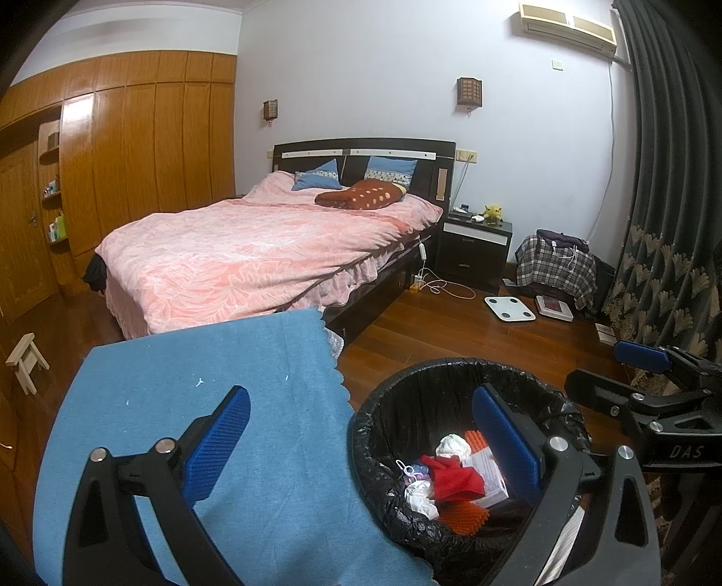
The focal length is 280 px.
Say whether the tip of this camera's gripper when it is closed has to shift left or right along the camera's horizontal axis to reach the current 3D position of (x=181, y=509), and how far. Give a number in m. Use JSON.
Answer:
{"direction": "left", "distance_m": 0.038}

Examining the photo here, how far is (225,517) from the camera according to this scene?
0.705 feet

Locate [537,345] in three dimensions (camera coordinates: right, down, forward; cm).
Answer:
(97.6, 20.9, 129.6)

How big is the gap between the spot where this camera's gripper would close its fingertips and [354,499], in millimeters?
219

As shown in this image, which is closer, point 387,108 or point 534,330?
point 534,330

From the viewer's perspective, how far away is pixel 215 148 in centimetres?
269.5

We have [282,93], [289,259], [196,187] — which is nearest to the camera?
[289,259]

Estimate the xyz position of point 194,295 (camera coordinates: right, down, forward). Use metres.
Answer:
(-0.451, -0.031, 0.654)

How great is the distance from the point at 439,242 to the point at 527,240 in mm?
654

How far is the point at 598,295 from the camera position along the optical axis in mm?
1459

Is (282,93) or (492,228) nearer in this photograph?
(492,228)

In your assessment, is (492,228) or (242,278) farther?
(492,228)

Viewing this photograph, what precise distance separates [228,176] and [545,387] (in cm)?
383.6

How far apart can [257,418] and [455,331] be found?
1243 millimetres

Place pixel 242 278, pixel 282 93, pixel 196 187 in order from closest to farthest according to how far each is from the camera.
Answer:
pixel 242 278 → pixel 282 93 → pixel 196 187

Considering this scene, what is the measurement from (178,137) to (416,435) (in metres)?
3.539

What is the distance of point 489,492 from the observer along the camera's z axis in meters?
0.298

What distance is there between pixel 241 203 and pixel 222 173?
65.20 inches

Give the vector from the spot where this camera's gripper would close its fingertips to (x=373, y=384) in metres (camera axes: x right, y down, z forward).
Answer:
(0.050, 0.274, 0.949)

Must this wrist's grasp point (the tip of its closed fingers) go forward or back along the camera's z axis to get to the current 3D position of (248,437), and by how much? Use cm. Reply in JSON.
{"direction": "forward", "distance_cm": 19.1}

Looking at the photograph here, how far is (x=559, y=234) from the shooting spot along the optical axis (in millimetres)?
1596

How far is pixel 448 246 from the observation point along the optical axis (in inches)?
71.88

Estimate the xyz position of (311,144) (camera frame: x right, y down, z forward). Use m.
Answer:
(-0.487, -1.603, 2.365)

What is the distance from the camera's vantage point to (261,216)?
1423 mm

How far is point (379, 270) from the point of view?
54.17 inches

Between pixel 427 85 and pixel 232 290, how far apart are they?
216.2 centimetres

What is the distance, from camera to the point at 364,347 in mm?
1283
